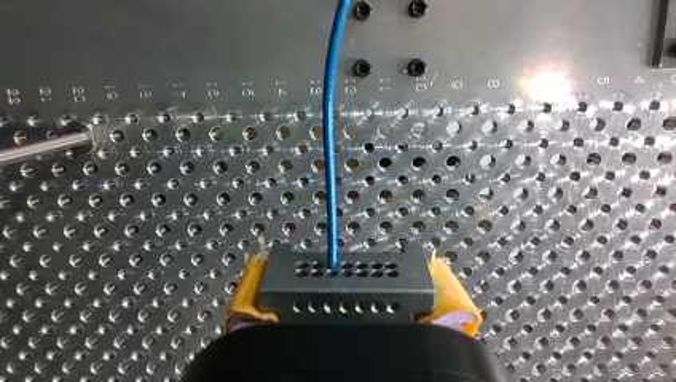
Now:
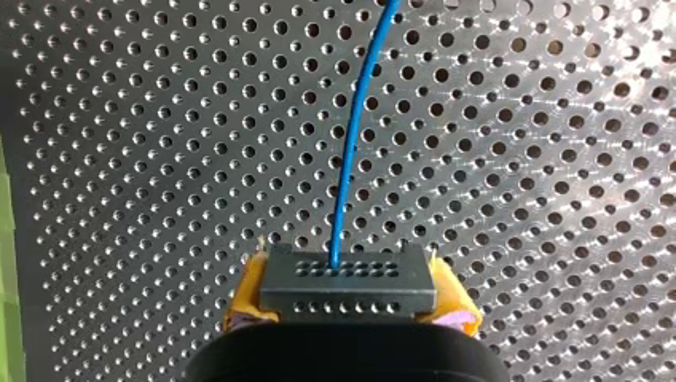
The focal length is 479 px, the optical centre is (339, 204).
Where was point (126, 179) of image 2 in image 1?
out of view
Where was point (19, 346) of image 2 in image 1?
out of view
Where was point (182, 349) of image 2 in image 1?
out of view
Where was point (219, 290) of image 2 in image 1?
out of view
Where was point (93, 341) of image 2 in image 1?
out of view
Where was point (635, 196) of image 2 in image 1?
hidden
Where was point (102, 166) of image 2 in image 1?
out of view
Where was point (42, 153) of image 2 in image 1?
out of view
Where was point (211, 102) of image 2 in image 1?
out of view
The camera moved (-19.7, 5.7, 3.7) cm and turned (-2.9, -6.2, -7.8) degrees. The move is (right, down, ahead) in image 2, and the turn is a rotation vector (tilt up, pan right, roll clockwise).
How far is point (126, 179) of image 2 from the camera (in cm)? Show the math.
Same point in image 1: out of view, so can't triangulate
Depth ~ 35.0 cm
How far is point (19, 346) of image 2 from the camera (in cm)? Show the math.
Same point in image 1: out of view, so can't triangulate
Depth ~ 41.9 cm
